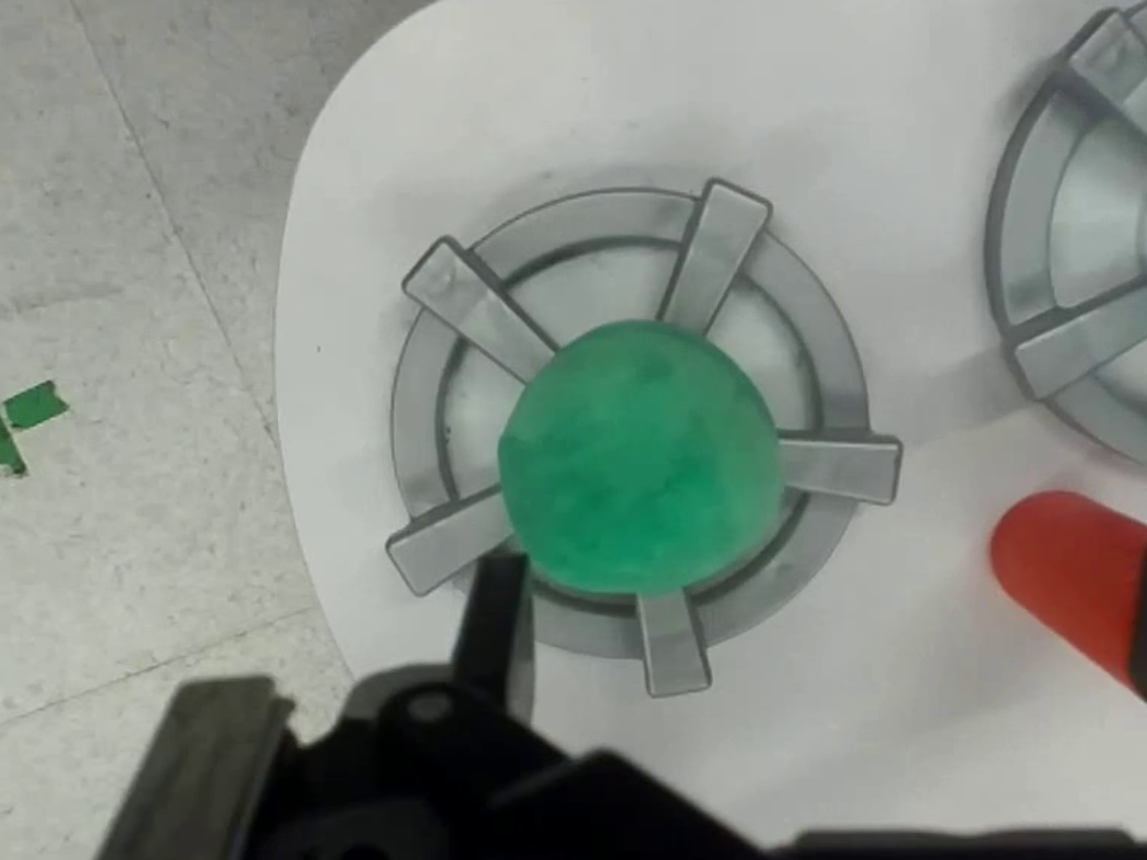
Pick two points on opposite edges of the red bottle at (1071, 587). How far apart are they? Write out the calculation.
Real span ≈ 3.3 cm
Edges: (1051, 629), (1108, 510)
Apparent span = √((1108 - 1051)² + (629 - 510)²) = 132 px
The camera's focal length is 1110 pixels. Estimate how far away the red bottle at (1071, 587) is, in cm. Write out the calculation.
Depth = focal length × real span / apparent span = 1110 × 3.3 / 132 = 27.8 cm
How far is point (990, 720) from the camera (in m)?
0.320
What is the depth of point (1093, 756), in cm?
32.2
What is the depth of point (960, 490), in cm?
30.7
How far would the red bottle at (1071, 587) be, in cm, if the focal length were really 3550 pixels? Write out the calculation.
Depth = focal length × real span / apparent span = 3550 × 3.3 / 132 = 88.8 cm
